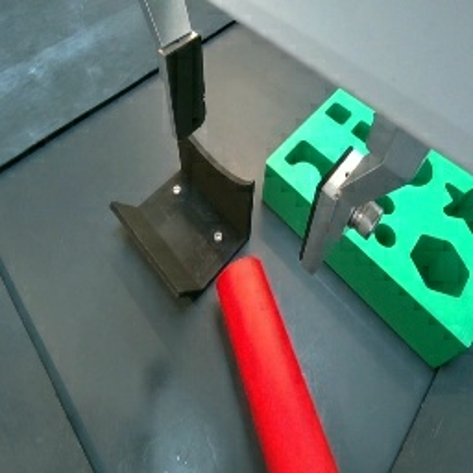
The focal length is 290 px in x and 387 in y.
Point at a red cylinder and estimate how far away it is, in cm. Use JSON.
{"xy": [291, 436], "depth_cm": 21.1}
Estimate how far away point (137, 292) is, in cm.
31.3
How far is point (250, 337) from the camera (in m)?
0.245
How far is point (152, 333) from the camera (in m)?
0.294
